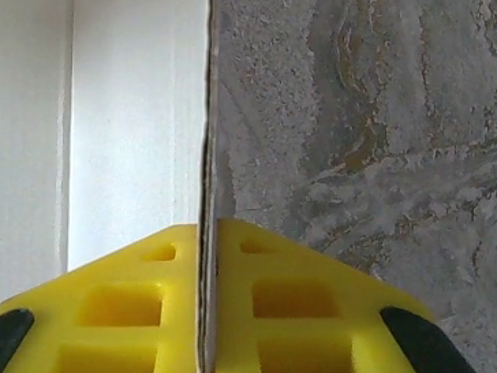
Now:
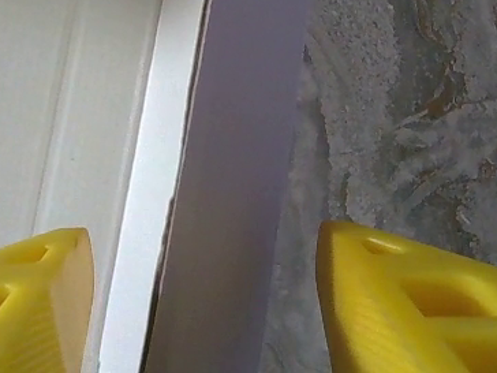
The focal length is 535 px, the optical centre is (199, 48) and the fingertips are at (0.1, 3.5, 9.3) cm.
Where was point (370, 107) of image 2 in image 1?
[283, 160]
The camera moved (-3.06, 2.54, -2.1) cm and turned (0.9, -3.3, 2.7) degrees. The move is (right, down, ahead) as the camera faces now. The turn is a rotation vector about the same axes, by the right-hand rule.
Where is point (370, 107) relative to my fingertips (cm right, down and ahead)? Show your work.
Match in image 1: (283, 160)
Lens distortion: small
With the camera's turn undone = (283, 160) rotated by (-0.9, 3.3, -2.7) degrees = (321, 165)
Parallax in y = 165 - 107 = 58 px
Pixels from centre = 165 - 48 = 117 px
Depth = (focal length * move down - pixels from centre * move ahead) / parallax = (535 * 2.54 - 117 * (-2.1)) / 58 = (1358.9 - (-245.7)) / 58 = 1604.6 / 58 = 27.7 cm
Right of the camera = (x - centre x) * depth / focal length = (370 - 199) * 27.7 / 535 = 8.9 cm
Down from the camera = (y - centre y) * depth / focal length = (107 - 48) * 27.7 / 535 = 3.1 cm
Offset = (right, down, depth) - fingertips = (8.9, 3.1, 27.7) - (0.1, 3.5, 9.3) = (8.8, -0.4, 18.4) cm
Would the fingertips close on that exact spot? no
